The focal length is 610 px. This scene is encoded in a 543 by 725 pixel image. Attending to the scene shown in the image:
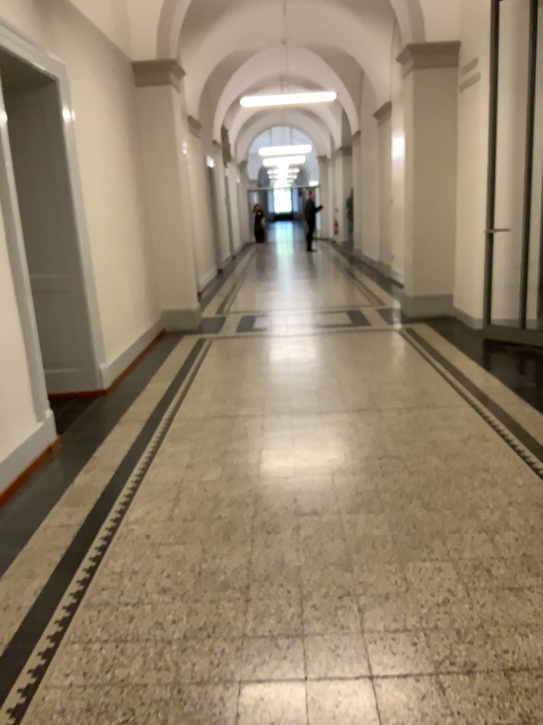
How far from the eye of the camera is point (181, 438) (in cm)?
383

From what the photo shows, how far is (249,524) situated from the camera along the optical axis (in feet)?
9.09

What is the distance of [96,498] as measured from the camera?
3.09m

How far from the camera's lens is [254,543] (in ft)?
8.54

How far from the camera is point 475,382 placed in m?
4.66

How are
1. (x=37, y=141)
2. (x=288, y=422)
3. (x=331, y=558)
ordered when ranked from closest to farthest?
(x=331, y=558) → (x=288, y=422) → (x=37, y=141)

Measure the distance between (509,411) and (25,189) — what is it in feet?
12.3

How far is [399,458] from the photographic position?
3.39 metres

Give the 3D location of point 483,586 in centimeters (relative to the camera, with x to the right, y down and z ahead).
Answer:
(77, 83, 224)

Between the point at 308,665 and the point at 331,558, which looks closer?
the point at 308,665

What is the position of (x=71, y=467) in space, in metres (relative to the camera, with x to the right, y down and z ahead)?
(-1.16, 0.61, 3.50)

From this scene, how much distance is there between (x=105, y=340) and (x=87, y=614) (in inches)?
121

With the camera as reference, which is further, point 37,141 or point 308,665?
point 37,141

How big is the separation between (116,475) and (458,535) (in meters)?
1.81

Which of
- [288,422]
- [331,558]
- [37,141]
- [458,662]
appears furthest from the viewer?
[37,141]

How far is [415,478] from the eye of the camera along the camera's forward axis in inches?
123

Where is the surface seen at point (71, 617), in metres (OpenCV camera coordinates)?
(-0.72, 0.92, 2.19)

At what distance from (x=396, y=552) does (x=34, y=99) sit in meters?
3.95

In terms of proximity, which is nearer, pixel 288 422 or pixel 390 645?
pixel 390 645

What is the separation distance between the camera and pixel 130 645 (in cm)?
203

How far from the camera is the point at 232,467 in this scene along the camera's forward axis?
3.39m

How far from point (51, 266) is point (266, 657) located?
360cm

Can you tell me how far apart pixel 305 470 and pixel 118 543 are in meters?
1.08
